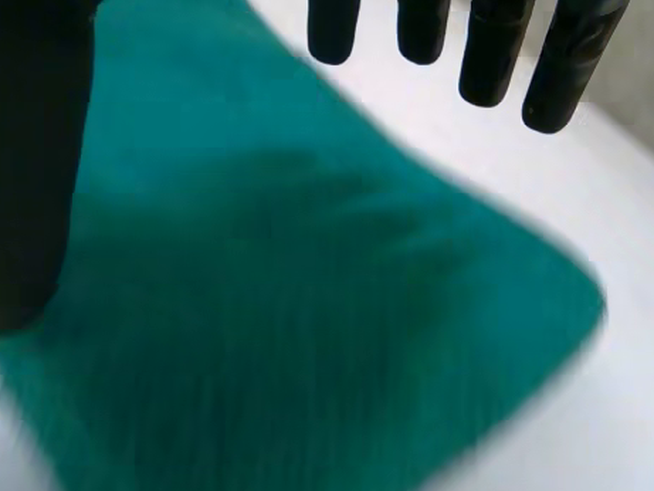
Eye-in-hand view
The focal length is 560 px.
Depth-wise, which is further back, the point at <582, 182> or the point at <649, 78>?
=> That would be the point at <649, 78>.
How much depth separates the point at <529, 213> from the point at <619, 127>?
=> 23.0 centimetres behind.
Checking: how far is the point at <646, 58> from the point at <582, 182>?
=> Just about 23.6 centimetres.
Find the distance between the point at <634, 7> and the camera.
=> Close to 59.7 centimetres.
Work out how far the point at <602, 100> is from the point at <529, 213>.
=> My estimate is 32.5 centimetres.
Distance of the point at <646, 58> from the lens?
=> It's 59.8 centimetres away.
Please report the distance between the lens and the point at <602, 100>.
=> It's roughly 63.4 centimetres from the lens.
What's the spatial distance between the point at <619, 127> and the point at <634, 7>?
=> My estimate is 12.3 centimetres.
